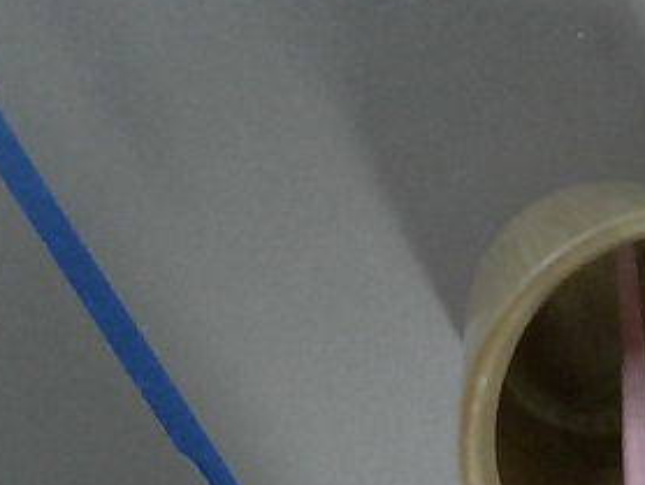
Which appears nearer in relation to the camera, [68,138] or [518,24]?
[518,24]

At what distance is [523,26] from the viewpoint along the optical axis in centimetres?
29.8

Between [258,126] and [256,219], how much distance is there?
1.04 inches

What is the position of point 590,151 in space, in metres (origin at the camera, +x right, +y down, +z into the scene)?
(0.075, -0.026, 0.299)

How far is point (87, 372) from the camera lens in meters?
0.327

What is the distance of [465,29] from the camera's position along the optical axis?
0.986 ft

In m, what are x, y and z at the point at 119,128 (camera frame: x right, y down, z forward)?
(-0.057, -0.032, 0.318)

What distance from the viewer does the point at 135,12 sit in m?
0.314

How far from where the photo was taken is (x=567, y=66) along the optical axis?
11.71 inches

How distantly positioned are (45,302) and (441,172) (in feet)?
0.402

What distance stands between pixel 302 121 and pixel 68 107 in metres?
0.067

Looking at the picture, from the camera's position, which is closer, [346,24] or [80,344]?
[346,24]

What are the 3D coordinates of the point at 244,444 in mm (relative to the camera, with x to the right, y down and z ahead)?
(-23, 60, 322)

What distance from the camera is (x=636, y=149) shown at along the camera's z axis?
29.7cm

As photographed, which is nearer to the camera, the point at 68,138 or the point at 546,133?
the point at 546,133

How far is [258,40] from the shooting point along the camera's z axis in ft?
1.015

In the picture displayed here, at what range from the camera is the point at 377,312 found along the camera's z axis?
0.312 m

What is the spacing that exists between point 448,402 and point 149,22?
137 mm

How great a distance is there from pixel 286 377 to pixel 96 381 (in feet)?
0.186

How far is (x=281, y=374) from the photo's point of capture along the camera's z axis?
0.318 meters

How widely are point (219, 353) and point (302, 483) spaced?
4.6cm
